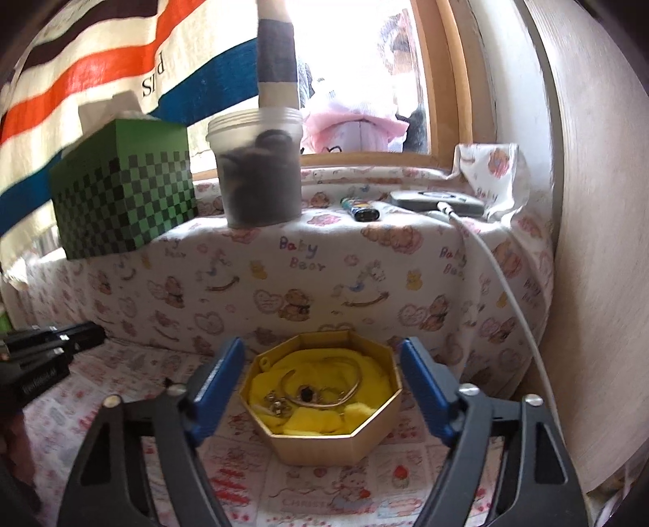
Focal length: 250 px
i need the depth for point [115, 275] It's about 230 mm away.
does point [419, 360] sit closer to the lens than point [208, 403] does no
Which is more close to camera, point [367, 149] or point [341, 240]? Point [341, 240] is the nearer one.
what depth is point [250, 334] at Depth: 242 mm.
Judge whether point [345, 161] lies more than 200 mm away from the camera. yes
